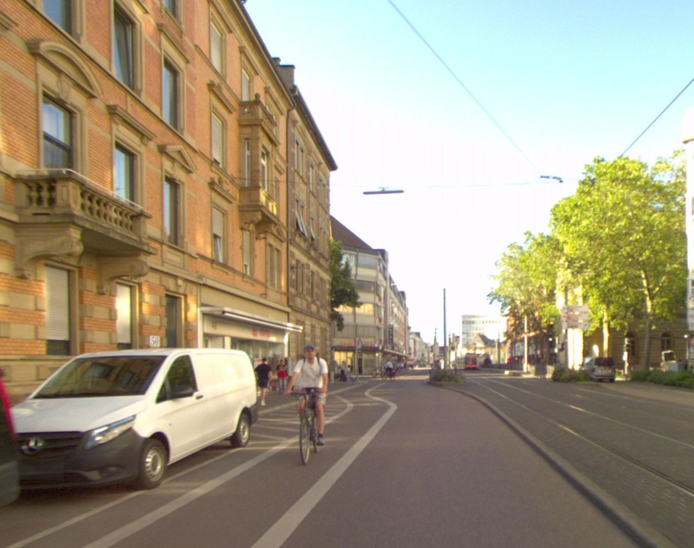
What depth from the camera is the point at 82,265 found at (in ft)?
44.5

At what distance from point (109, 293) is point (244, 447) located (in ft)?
21.1

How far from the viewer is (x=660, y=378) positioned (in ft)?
103

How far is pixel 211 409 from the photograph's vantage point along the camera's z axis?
341 inches

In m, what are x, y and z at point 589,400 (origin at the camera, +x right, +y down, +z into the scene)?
(9.25, 4.68, 18.06)

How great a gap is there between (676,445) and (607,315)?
42.4m

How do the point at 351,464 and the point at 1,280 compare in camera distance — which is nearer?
the point at 351,464

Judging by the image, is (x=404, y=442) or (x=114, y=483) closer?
(x=114, y=483)

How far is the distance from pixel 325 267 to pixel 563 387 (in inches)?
745

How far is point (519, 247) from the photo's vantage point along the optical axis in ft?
250

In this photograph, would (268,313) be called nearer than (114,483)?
No

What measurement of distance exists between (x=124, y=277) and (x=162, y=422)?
8.27 m

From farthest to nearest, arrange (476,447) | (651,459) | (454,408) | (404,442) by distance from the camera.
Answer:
(454,408)
(404,442)
(476,447)
(651,459)

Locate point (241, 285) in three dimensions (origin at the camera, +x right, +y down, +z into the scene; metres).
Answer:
(-4.22, 0.63, 23.23)

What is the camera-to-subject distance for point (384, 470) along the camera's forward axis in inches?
301

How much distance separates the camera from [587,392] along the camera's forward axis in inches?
877

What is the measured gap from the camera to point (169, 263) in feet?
58.0

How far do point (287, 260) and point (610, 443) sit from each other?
75.9ft

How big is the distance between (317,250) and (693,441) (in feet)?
97.1

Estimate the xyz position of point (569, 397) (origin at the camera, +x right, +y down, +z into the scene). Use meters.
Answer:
(9.14, 4.92, 19.58)

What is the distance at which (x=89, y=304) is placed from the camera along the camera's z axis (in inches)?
539

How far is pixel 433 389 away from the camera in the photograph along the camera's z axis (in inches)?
1152

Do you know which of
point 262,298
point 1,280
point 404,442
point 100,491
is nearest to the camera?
point 100,491
